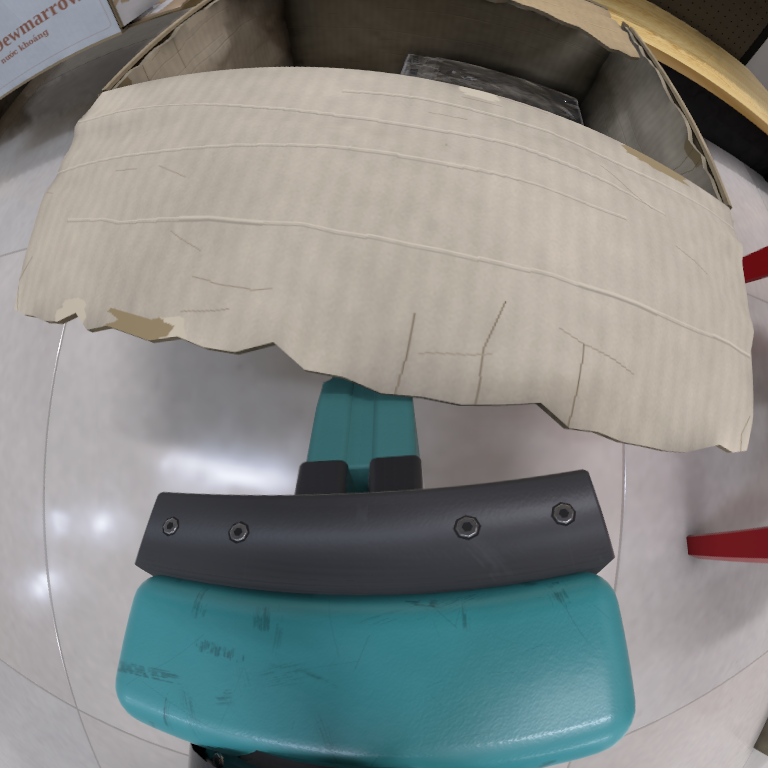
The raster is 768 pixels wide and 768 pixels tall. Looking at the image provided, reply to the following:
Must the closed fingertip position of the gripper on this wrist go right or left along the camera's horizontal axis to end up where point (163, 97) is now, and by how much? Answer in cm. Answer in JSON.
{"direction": "left", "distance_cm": 9.5}

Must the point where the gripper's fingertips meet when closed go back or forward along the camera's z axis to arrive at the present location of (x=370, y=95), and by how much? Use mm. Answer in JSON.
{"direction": "back", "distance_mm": 24}

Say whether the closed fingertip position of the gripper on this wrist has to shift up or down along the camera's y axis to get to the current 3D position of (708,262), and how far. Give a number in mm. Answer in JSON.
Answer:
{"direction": "up", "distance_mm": 45}

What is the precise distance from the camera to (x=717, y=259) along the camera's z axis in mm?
102

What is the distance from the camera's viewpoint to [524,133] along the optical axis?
0.107 meters

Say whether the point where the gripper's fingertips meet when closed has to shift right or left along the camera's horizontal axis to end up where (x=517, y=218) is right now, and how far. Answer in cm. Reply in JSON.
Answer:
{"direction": "right", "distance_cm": 4.2}

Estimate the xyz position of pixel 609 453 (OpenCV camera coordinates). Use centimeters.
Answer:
(17.9, 5.5, 25.1)

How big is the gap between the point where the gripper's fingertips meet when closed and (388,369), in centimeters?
4.0

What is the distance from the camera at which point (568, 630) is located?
0.042 metres

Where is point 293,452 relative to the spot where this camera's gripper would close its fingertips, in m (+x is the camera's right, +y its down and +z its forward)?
(-0.059, 0.050, 0.110)

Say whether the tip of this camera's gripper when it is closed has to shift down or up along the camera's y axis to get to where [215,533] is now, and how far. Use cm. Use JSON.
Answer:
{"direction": "down", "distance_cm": 3.3}

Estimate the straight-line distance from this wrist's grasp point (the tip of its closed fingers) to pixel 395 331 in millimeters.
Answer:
42

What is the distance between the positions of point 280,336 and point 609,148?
0.482ft

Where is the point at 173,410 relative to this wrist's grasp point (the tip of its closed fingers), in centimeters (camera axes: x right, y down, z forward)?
(-15.5, 2.3, 11.1)

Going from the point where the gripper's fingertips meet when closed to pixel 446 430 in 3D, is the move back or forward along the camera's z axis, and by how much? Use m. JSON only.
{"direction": "forward", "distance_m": 0.118}

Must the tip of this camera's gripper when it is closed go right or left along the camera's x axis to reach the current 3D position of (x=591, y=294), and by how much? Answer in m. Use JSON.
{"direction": "right", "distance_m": 0.063}

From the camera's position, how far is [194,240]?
96 mm

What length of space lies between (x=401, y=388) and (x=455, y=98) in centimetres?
11.3

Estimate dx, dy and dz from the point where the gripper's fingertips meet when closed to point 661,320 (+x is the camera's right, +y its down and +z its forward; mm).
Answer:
(92, -17, -38)

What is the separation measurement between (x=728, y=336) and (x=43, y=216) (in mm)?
278
